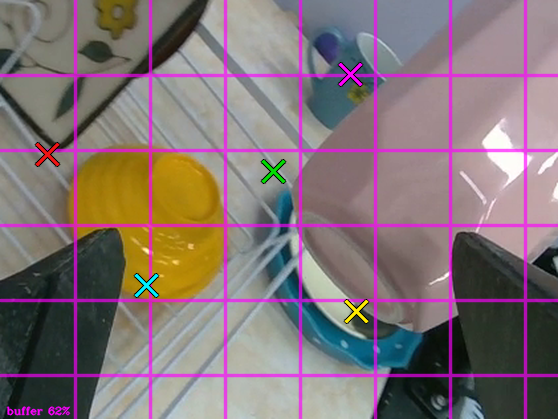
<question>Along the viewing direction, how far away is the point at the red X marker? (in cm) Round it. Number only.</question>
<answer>42</answer>
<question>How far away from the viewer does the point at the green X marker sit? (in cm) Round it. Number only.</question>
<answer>59</answer>
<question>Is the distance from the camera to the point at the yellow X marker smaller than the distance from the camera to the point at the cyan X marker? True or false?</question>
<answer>False</answer>
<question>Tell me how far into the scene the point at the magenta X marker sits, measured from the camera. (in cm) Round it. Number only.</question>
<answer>64</answer>
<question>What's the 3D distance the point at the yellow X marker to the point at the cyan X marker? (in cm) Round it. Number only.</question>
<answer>23</answer>
